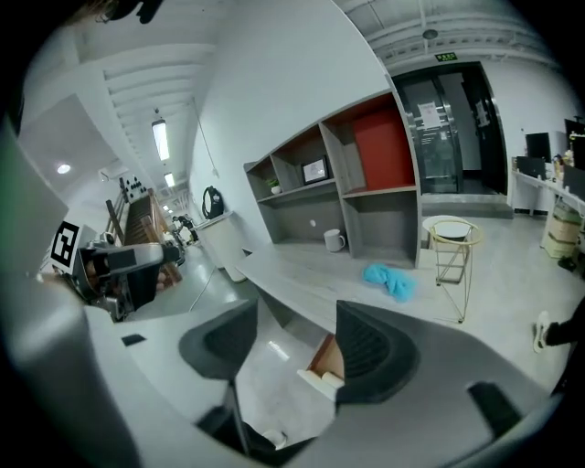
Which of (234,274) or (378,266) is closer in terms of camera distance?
(378,266)

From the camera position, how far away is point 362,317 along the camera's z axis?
67mm

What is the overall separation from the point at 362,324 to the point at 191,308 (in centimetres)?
188.5

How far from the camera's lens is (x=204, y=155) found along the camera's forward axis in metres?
1.704

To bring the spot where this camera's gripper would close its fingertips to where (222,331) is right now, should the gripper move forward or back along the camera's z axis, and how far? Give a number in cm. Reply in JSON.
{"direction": "back", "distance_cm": 5.0}

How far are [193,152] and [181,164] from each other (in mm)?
1582

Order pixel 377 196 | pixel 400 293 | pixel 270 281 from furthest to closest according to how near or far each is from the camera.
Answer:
pixel 270 281 → pixel 377 196 → pixel 400 293

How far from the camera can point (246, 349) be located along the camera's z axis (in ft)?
0.245

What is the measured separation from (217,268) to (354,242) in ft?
7.446

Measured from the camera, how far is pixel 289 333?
1.047 m

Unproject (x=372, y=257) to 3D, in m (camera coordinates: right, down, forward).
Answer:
(0.326, 0.101, 0.541)

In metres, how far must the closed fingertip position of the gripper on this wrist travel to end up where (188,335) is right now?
0.076

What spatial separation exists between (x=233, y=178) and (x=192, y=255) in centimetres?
344.7

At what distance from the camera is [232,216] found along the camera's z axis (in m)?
1.884

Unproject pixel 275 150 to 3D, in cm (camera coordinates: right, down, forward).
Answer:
(-10.0, -40.3, 60.2)

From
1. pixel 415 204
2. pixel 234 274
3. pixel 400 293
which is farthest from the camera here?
pixel 234 274

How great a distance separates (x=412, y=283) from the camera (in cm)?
33.2

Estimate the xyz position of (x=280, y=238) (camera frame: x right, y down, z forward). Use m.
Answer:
(-0.128, 0.035, 1.077)

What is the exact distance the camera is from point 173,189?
3849 millimetres

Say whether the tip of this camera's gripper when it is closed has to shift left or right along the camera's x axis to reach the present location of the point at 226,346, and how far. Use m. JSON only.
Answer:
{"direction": "left", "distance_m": 0.031}

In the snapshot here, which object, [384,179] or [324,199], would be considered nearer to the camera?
[384,179]

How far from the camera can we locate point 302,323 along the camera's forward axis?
3.650ft

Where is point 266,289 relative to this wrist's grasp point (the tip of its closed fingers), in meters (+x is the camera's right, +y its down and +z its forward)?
(-0.124, 0.191, 0.463)

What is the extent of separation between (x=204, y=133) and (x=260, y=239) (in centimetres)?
164.8

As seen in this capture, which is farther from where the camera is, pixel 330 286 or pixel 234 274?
pixel 234 274

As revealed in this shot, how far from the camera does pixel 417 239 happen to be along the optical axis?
0.369m

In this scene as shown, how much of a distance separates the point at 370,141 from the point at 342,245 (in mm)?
474
